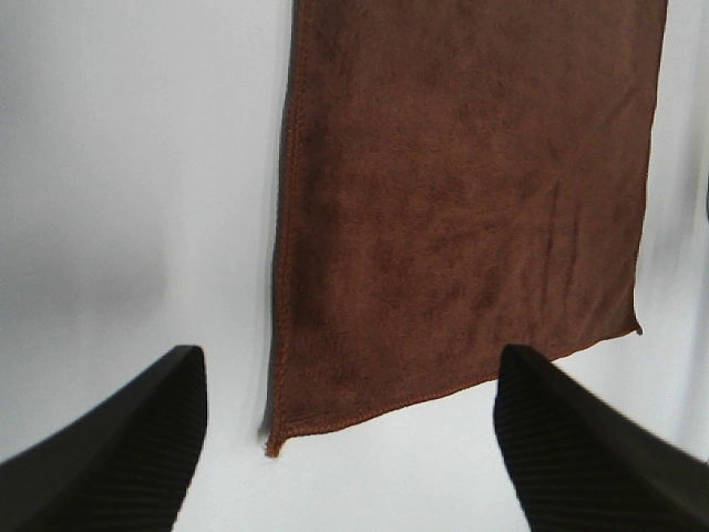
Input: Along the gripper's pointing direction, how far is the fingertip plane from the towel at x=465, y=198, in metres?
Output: 0.139 m.
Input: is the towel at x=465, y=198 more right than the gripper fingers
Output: Yep.
